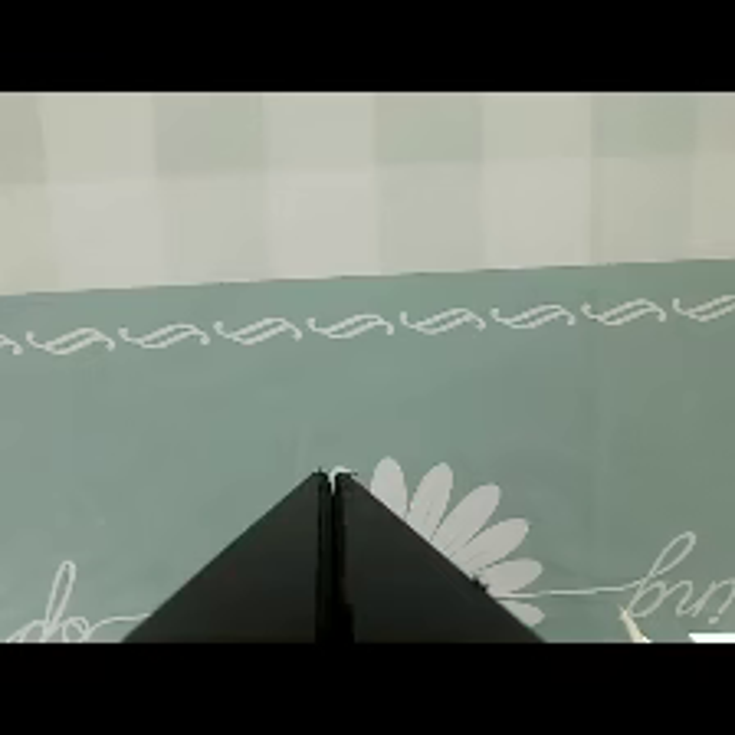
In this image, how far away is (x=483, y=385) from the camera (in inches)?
12.13

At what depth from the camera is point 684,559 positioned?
326 mm

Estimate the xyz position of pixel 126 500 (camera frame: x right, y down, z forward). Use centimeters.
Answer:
(-8.5, 4.7, 31.1)

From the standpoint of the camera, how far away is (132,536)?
1.029ft

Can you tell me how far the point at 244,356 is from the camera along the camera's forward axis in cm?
30.1

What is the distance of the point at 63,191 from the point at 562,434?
0.211 metres

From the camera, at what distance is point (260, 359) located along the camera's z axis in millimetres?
302

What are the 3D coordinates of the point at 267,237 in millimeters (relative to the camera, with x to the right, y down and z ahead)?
(-28, -53, 292)

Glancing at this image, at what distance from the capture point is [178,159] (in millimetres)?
285

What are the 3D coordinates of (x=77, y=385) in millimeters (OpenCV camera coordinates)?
(-101, 2, 300)

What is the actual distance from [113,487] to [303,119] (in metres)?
0.158

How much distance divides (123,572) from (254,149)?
173 millimetres

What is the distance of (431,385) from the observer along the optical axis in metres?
0.307

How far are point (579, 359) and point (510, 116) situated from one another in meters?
0.096

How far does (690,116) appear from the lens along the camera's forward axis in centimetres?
28.9

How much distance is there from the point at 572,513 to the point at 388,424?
0.277ft

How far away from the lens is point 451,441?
312 mm

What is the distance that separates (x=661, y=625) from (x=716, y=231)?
163 millimetres
